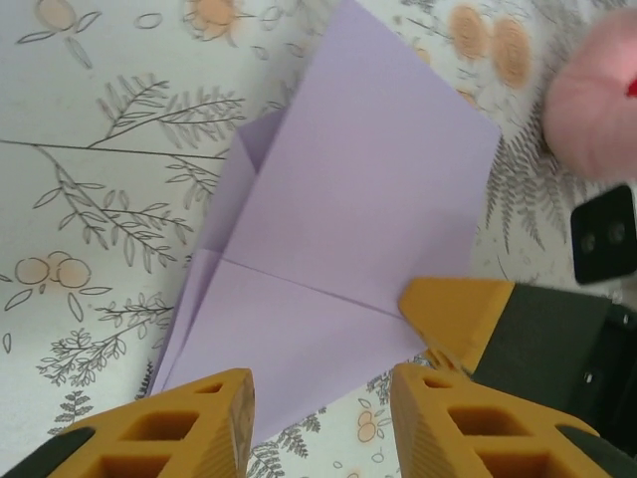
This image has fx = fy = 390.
Which direction, left or right, do you sweep the pink toy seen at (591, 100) to get it farther from the gripper, as the camera sees it?
(a) right (b) left
a

Would you disagree or agree that, from the camera's view, the pink toy is not on the gripper's right?
(a) disagree (b) agree
a

